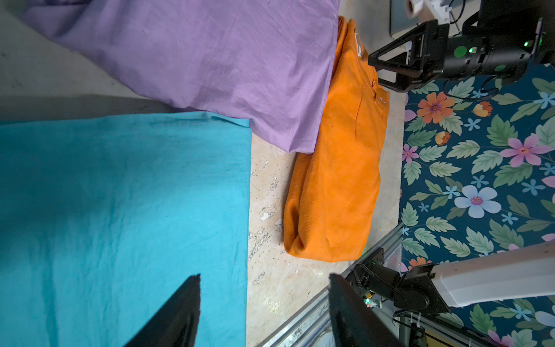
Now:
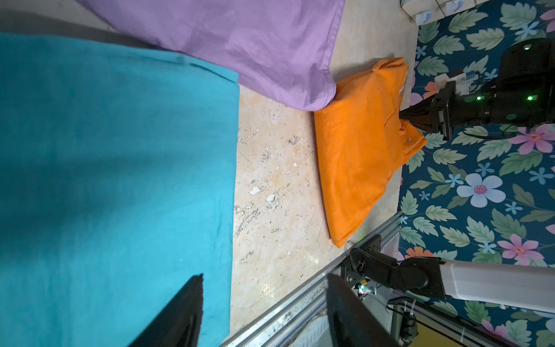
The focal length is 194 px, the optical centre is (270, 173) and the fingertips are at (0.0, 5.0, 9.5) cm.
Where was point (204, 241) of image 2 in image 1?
[223, 268]
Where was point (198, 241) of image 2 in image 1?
[218, 268]
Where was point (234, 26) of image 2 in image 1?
[237, 82]
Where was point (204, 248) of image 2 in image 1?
[224, 274]
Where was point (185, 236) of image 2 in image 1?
[208, 265]
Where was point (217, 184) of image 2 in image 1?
[234, 216]
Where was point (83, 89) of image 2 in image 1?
[134, 153]
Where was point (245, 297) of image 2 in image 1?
[258, 316]
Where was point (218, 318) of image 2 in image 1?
[236, 338]
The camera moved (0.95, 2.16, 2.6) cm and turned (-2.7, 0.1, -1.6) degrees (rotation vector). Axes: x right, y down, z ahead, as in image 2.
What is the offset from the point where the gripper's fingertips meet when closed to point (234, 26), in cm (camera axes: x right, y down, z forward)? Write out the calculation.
In image 1: (237, 82)
Lens distortion: small
Without the rotation = (237, 82) rotated by (2.7, -0.1, 1.6) degrees = (239, 70)
Disparity in y = 70 - 26 = 44 px
Pixels from centre = 70 - 173 = -103 px
Depth = (focal length * move down - pixels from centre * move ahead) / disparity = (194 * 2.16 - (-103) * 2.6) / 44 = (419.04 - (-267.8)) / 44 = 686.84 / 44 = 15.6 cm
Right of the camera: about -2.9 cm
Down from the camera: about -11.1 cm
Offset = (right, down, depth) - fingertips = (-2.9, -11.1, 15.6) - (0.0, 5.0, 9.5) = (-2.9, -16.1, 6.1) cm
Between the fingers? no
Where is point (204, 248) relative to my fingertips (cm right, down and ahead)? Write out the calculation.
In image 1: (224, 274)
Lens distortion: small
Without the rotation = (224, 274) rotated by (2.7, -0.1, 1.6) degrees = (222, 261)
Disparity in x = 222 - 204 = 18 px
Pixels from centre = 222 - 270 = -48 px
Depth = (focal length * move right - pixels from centre * move ahead) / disparity = (194 * 0.95 - (-48) * 2.6) / 18 = (184.3 - (-124.8)) / 18 = 309.1 / 18 = 17.2 cm
Right of the camera: about -5.8 cm
Down from the camera: about 6.2 cm
Offset = (right, down, depth) - fingertips = (-5.8, 6.2, 17.2) - (0.0, 5.0, 9.5) = (-5.8, 1.2, 7.7) cm
Between the fingers? no
